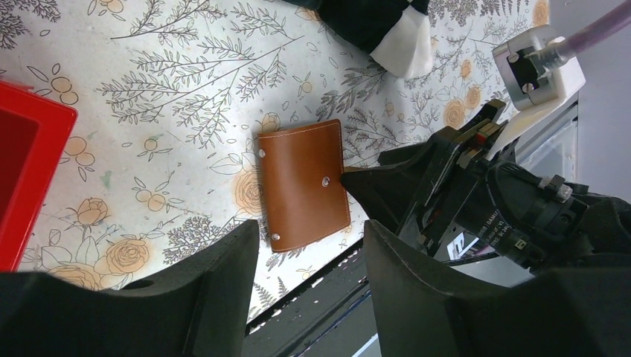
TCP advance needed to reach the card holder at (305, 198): 85 millimetres
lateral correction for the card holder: 8 millimetres to the left
